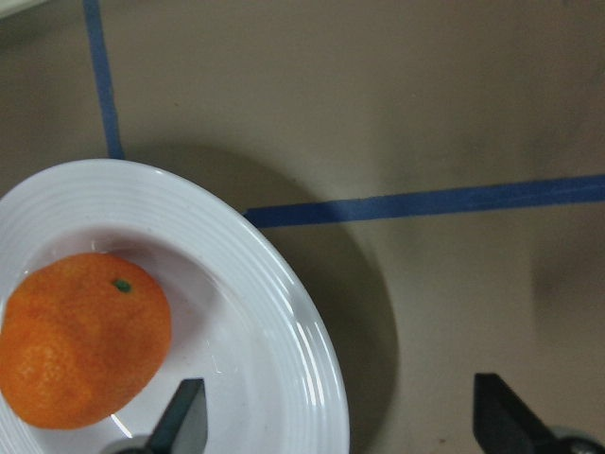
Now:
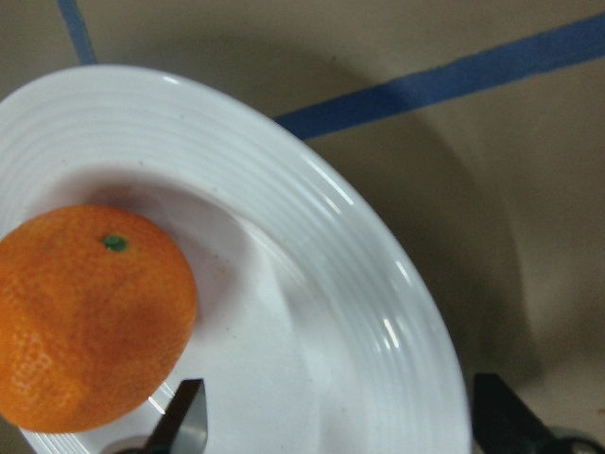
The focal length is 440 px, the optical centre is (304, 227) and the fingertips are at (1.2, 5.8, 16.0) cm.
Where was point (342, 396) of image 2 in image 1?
[266, 417]
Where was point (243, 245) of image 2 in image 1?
[211, 296]
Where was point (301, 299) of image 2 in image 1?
[246, 341]
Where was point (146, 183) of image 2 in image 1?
[149, 243]
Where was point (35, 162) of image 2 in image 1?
[62, 213]
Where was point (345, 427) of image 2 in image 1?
[265, 442]
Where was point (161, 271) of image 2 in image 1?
[155, 310]
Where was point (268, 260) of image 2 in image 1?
[228, 309]
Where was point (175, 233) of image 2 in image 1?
[160, 280]
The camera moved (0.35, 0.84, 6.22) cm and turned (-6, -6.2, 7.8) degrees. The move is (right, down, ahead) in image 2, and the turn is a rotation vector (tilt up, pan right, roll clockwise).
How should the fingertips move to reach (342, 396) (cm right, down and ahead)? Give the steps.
In image 1: (266, 417)
Lens distortion: small
Corrected for the turn = (266, 417) rotated by (6, 6.2, -7.8) degrees = (336, 365)
Shift in y = 365 − 396 = -31 px
Pixels from centre = 365 − 227 = 138 px
Depth = (focal length × move down − pixels from centre × move ahead) ÷ shift = (440 × 0.84 − 138 × 6.22) ÷ (-31) = (369.6 − 858.36) ÷ (-31) = -488.76 ÷ (-31) = 15.8 cm
Right of the camera = (x − centre x) × depth ÷ focal length = (342 − 304) × 15.8 ÷ 440 = 1.4 cm
Down from the camera = (y − centre y) × depth ÷ focal length = (396 − 227) × 15.8 ÷ 440 = 6.1 cm
From the fingertips = (right, down, depth) − fingertips = (1.4, 6.1, 15.8) − (1.2, 5.8, 16.0) = (0.2, 0.3, -0.2) cm
Between the fingers? yes
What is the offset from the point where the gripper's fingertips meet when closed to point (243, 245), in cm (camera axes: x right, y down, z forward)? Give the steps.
In image 1: (211, 296)
Lens distortion: small
Corrected for the turn = (211, 296) rotated by (6, 6.2, -7.8) degrees = (267, 257)
Shift in x = 267 − 243 = 24 px
Pixels from centre = 267 − 304 = -37 px
Depth = (focal length × move right − pixels from centre × move ahead) ÷ shift = (440 × 0.35 − (-37) × 6.22) ÷ 24 = (154 − (-230.14)) ÷ 24 = 384.14 ÷ 24 = 16.0 cm
Right of the camera = (x − centre x) × depth ÷ focal length = (243 − 304) × 16.0 ÷ 440 = -2.2 cm
Down from the camera = (y − centre y) × depth ÷ focal length = (245 − 227) × 16.0 ÷ 440 = 0.7 cm
From the fingertips = (right, down, depth) − fingertips = (-2.2, 0.7, 16.0) − (1.2, 5.8, 16.0) = (-3.4, -5.1, 0.0) cm
Between the fingers? no
